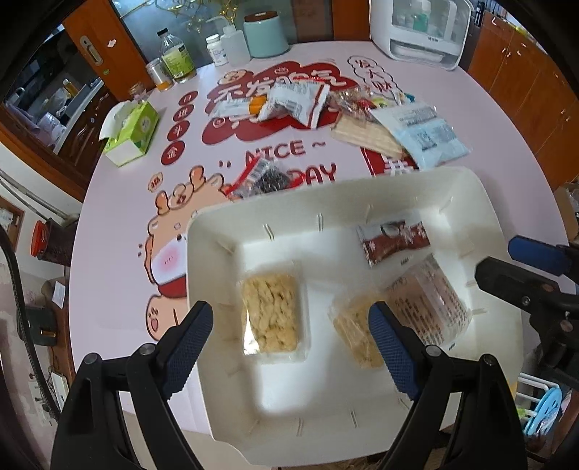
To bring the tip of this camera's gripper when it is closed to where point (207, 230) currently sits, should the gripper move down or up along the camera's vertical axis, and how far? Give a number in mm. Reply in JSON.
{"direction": "up", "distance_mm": 50}

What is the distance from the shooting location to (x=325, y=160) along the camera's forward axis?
301mm

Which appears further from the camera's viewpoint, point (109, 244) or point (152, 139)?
point (152, 139)

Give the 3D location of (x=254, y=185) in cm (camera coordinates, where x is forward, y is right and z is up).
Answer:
(29.8, -4.6, 8.3)

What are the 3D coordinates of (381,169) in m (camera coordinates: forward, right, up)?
(0.285, 0.133, 0.108)

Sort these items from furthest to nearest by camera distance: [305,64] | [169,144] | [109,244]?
[305,64]
[169,144]
[109,244]

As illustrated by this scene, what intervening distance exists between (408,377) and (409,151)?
29.6cm

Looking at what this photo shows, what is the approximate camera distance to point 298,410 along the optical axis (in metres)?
0.203

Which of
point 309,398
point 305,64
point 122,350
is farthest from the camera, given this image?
point 305,64

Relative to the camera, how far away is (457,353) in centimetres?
19.2

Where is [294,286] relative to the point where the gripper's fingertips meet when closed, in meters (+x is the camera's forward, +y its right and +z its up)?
(0.098, 0.007, -0.009)

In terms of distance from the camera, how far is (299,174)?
0.981ft

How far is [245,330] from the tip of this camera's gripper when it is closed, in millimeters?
109

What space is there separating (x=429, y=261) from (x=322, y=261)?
122mm

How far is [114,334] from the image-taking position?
0.862 ft

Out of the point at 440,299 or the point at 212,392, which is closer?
the point at 212,392

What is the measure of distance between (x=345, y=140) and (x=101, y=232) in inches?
19.09

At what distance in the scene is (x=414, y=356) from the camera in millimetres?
67

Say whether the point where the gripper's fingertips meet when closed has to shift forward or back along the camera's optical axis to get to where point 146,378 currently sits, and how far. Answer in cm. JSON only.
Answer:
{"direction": "back", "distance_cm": 7.6}

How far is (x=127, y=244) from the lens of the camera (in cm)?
30.9

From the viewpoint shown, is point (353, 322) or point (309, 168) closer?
point (353, 322)

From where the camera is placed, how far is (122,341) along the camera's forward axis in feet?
0.844

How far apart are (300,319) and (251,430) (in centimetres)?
14.4

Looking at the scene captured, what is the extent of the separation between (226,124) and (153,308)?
0.337 metres

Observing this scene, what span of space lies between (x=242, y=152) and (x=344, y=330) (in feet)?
0.960

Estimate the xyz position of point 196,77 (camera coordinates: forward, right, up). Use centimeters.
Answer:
(46.5, -26.3, 48.5)

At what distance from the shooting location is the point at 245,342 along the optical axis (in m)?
0.214
